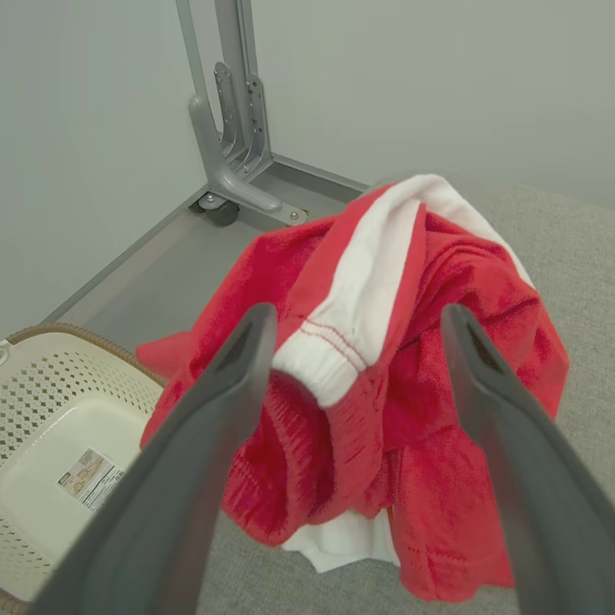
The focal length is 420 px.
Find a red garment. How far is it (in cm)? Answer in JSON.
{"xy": [360, 445], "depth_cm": 13.8}
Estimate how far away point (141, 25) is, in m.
0.542
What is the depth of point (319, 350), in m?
0.116
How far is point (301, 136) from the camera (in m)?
0.824
